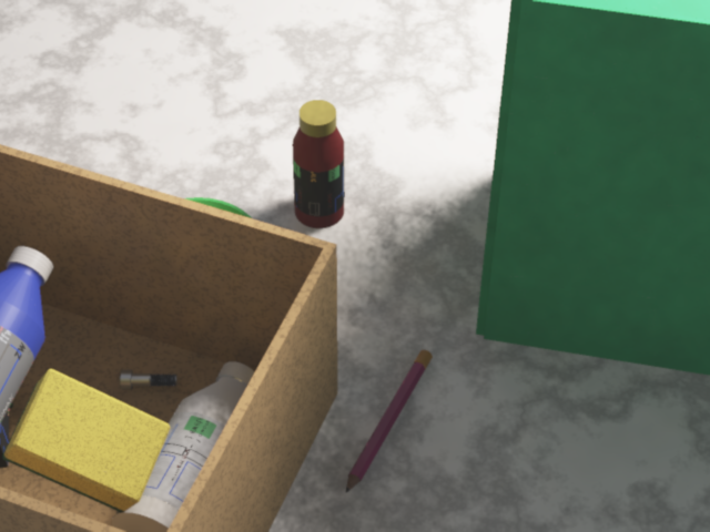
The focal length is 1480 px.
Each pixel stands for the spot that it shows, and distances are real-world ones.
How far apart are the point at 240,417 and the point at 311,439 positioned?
19.1 cm

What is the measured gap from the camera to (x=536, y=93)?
972 mm

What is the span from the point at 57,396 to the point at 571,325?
15.73 inches

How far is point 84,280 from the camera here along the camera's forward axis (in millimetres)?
1143

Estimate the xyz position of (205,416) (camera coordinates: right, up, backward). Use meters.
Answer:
(-0.105, -0.106, -1.047)

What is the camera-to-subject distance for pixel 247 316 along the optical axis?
109.6cm

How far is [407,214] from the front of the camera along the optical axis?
1.260 metres

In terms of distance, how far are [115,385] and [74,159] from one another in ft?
0.841

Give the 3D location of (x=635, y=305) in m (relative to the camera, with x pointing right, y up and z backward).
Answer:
(0.209, -0.029, -1.106)

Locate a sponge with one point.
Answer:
[87,441]

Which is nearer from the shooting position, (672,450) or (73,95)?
(672,450)

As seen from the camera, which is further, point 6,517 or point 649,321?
point 649,321

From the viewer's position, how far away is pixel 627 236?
105.3 centimetres

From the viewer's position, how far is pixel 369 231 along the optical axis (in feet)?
4.092

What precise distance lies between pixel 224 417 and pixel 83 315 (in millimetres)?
190

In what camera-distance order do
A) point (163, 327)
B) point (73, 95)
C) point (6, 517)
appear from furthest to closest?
point (73, 95) → point (163, 327) → point (6, 517)

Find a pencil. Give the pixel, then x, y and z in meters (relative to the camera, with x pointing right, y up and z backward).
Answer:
(388, 419), at (0.025, -0.115, -1.107)

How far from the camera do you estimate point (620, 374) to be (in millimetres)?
1149

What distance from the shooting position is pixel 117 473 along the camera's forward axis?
96.9 centimetres
